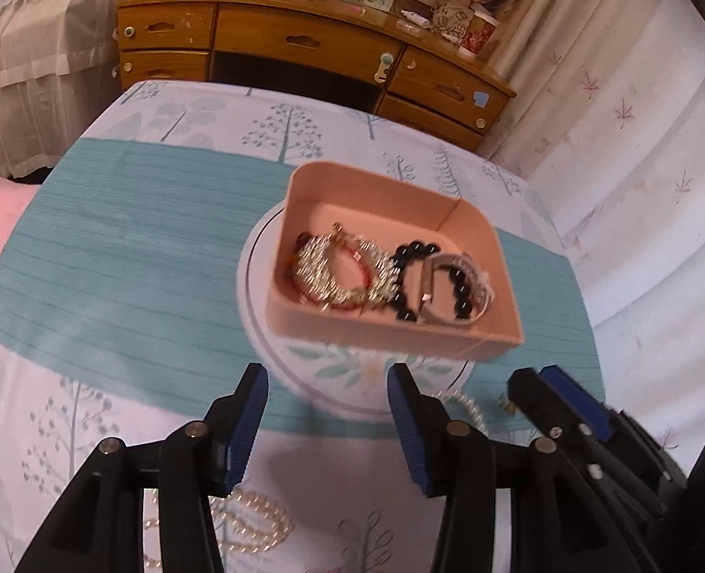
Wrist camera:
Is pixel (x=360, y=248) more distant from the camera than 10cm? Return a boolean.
True
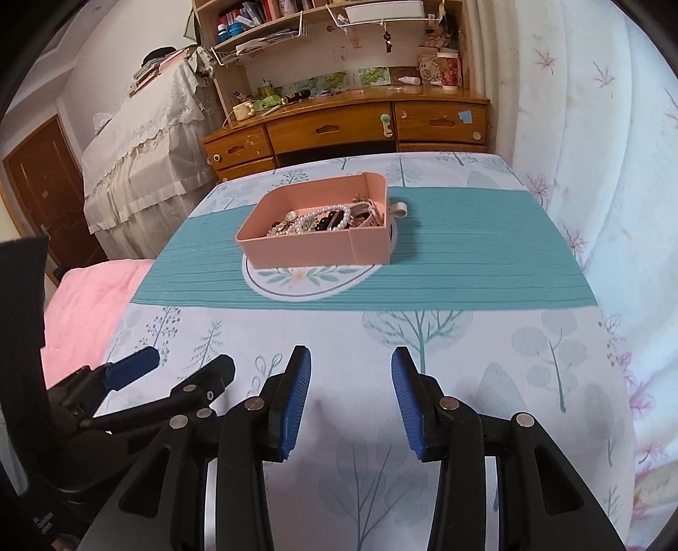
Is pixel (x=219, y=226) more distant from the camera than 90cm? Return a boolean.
False
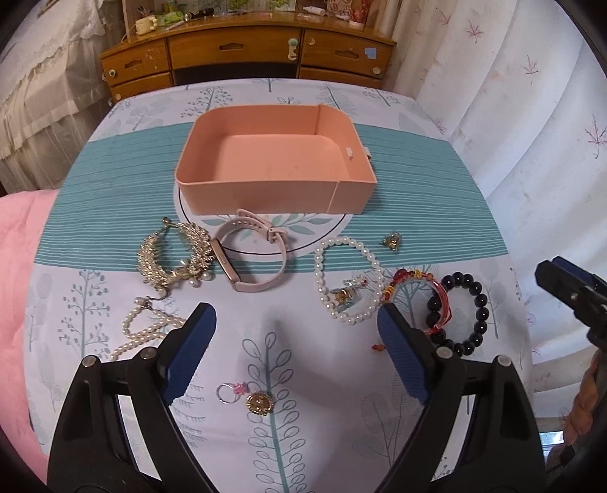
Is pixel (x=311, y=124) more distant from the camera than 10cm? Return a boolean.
True
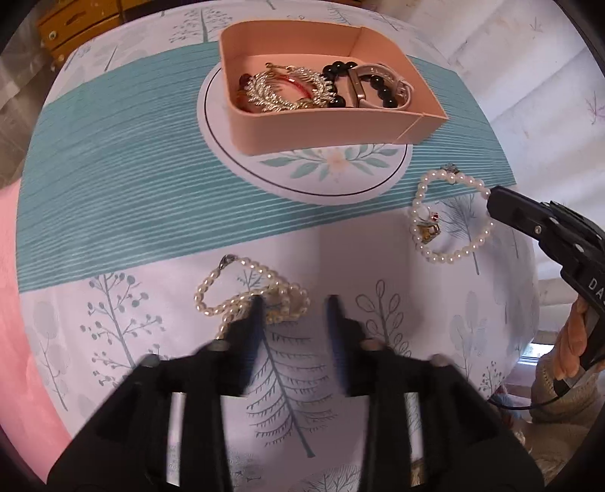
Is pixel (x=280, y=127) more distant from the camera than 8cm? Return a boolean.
True
